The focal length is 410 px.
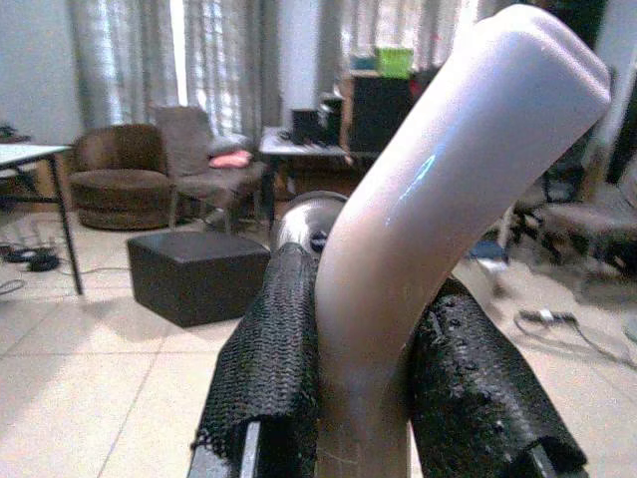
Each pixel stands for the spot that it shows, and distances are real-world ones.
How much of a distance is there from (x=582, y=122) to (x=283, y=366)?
60 mm

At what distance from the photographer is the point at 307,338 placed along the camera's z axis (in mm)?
63

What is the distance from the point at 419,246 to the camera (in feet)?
0.211

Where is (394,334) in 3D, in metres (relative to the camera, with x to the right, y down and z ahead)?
(0.013, 0.016, 0.068)

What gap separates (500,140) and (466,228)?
1.5 centimetres

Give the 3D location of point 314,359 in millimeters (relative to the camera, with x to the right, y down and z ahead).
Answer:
(-1, 18, 62)

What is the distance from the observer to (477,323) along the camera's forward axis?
0.067 meters

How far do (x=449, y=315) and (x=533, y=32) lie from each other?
46 millimetres

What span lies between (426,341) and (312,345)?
0.063 feet

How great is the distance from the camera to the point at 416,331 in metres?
0.069

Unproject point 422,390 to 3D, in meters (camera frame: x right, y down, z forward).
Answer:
(0.017, 0.024, 0.064)

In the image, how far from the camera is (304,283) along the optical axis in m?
0.075

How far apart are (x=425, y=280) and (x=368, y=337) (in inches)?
0.53

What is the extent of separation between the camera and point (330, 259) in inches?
2.79

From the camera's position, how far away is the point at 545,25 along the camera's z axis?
2.47 inches

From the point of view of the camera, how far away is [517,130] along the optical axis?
6.3 cm

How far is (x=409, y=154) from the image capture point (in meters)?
0.066
